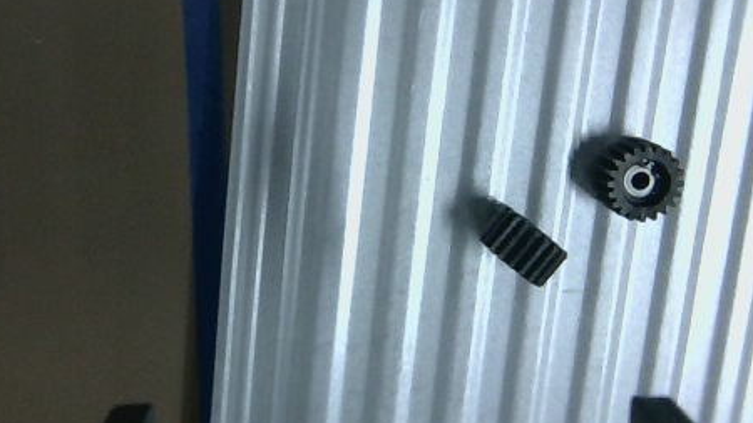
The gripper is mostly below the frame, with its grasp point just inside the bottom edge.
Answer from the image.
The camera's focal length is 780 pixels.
If the hand keeps moving straight where it points, how far until the fingertips are level with the bearing gear at (636, 176)? (in metres) Number only.
=> 0.06
Based on the hand-eye camera, up or down to aim at the bearing gear at (636, 176)?
=> up
Is the bearing gear at (636, 176) to the gripper's left or to its right?
=> right
